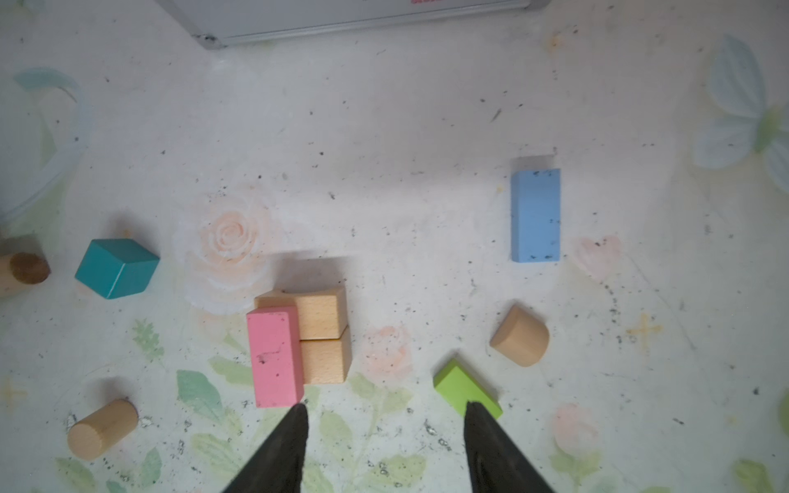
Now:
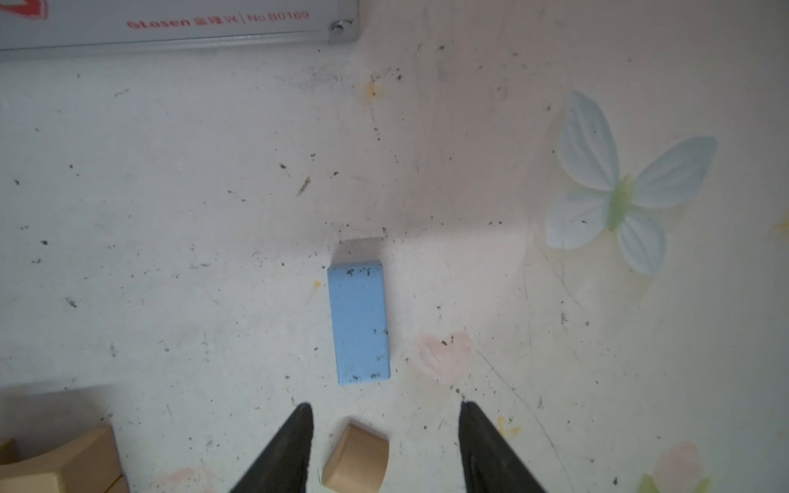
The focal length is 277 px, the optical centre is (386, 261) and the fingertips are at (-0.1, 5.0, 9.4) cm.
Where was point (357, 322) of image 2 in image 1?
[538, 212]
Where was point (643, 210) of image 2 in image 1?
out of view
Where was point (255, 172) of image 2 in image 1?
[462, 105]
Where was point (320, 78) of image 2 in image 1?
[516, 35]
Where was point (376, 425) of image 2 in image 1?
[536, 309]
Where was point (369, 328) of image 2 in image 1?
[547, 218]
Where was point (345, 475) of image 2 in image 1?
[515, 340]
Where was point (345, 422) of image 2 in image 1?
[511, 303]
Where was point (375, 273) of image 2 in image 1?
[555, 175]
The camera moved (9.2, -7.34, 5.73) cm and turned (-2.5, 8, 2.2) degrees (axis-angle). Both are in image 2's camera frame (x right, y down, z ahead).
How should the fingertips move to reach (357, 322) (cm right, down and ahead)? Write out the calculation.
Match in image 1: (538, 212)
Lens distortion: small
With the camera's turn undone = (538, 212) rotated by (2.5, -8, -2.2) degrees = (490, 198)
Parallax in x = 490 − 357 = 133 px
Pixels from centre = 490 − 386 = 104 px
Depth = (focal length × move right − pixels from centre × move ahead) / parallax = (277 × 9.2 − 104 × 5.73) / 133 = (2548.4 − 595.92) / 133 = 1952.48 / 133 = 14.7 cm
Right of the camera ≈ -1.5 cm
Down from the camera ≈ 3.0 cm
Offset = (right, down, depth) − fingertips = (-1.5, 3.0, 14.7) − (-0.1, 5.0, 9.4) = (-1.4, -2.0, 5.3) cm
Between the fingers? no
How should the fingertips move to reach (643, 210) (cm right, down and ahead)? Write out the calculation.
Match in image 1: out of view, so can't triangulate
Depth ≈ 17.1 cm
Right of the camera ≈ 15.9 cm
Down from the camera ≈ -3.0 cm
Offset = (right, down, depth) − fingertips = (15.9, -3.0, 17.1) − (-0.1, 5.0, 9.4) = (16.0, -8.0, 7.7) cm
Between the fingers? no
